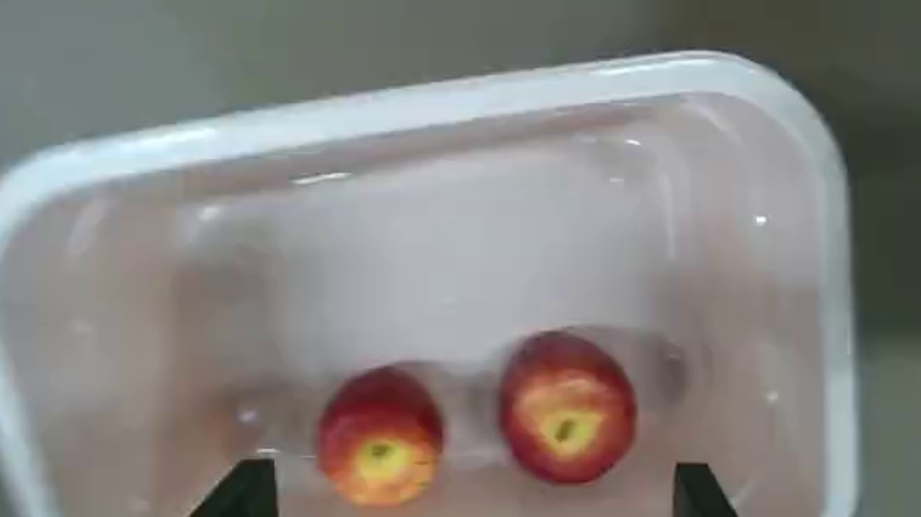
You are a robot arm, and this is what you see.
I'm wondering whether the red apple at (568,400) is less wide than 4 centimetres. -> No
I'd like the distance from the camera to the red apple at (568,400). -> 0.36 metres
